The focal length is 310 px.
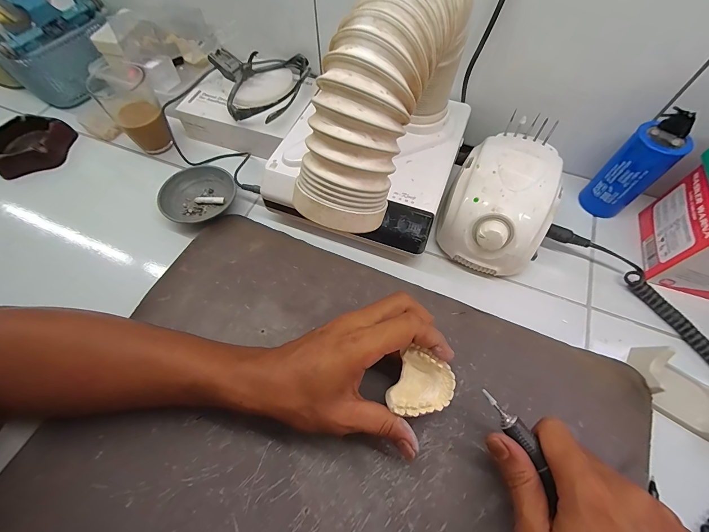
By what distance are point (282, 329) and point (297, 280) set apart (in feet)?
0.184

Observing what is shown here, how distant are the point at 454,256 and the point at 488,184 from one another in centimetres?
8.2

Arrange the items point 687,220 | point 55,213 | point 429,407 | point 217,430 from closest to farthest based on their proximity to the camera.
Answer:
point 429,407 < point 217,430 < point 687,220 < point 55,213

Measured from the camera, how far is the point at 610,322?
328 millimetres

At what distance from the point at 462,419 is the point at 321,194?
0.766 ft

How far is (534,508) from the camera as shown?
20.8 centimetres

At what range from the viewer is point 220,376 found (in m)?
0.243

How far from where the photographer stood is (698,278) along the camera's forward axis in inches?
12.48

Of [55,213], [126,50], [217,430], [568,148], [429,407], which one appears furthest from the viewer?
[55,213]

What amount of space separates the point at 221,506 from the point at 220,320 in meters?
0.159

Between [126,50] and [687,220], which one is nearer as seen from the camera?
[687,220]

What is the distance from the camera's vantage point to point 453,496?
0.832 ft

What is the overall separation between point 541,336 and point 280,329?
10.43 inches

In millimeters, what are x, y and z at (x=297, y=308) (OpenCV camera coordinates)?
(-61, 45, 334)

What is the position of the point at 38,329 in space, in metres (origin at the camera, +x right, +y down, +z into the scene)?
(-0.247, 0.050, 0.244)

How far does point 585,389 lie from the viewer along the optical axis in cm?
28.5

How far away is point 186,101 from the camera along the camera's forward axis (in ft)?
1.424

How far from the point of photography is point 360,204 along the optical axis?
0.625ft

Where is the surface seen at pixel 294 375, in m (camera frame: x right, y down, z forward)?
(-0.045, 0.082, 0.235)

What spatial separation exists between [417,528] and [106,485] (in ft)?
0.839

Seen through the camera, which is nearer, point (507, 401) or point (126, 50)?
point (507, 401)

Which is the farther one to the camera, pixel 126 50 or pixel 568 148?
pixel 126 50

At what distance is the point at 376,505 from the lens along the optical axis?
0.823 feet
